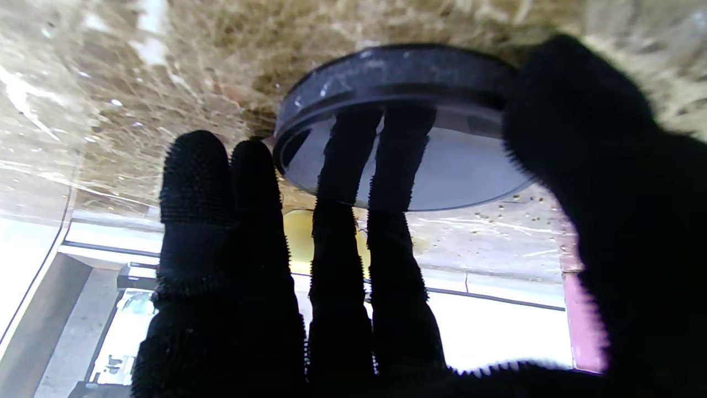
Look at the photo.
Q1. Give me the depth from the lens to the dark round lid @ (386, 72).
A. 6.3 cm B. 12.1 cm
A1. A

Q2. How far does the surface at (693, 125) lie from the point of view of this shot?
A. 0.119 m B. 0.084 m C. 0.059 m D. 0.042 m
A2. B

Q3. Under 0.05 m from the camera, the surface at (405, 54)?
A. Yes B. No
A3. B

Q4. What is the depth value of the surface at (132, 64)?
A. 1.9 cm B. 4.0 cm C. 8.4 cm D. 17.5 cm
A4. C

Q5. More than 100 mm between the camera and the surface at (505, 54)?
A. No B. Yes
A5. A

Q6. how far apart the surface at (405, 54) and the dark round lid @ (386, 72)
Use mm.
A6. 5 mm

